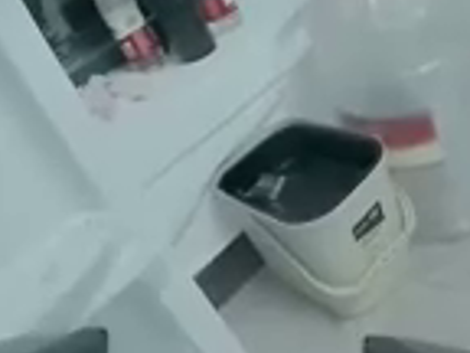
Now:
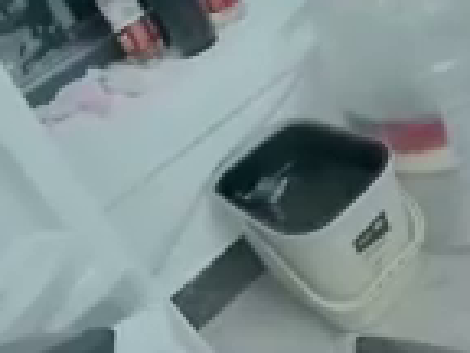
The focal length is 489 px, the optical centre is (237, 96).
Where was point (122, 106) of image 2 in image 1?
[127, 110]
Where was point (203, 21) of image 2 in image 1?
[202, 29]
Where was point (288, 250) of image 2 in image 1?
[290, 239]
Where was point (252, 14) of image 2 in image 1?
[248, 22]
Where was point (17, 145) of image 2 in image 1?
[69, 131]
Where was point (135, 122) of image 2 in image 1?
[142, 124]
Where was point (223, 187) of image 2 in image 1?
[225, 185]
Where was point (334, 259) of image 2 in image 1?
[334, 247]
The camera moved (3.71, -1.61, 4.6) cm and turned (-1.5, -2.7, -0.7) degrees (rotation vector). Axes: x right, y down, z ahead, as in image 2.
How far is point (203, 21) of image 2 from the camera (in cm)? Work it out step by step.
In image 1: (202, 29)
Lens distortion: small
Corrected for the turn = (202, 29) rotated by (1.5, 2.7, 0.7) degrees = (226, 16)
Disparity in x = 226 − 203 = 23 px
Pixels from centre = 226 − 237 = -11 px
Depth = (focal length × move right − pixels from centre × move ahead) / disparity = (489 × 3.71 − (-11) × 4.6) / 23 = (1814.19 − (-50.6)) / 23 = 1864.79 / 23 = 81.1 cm
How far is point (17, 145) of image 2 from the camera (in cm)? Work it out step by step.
In image 1: (69, 131)
Lens distortion: too large to triangulate
Depth ≈ 30.0 cm
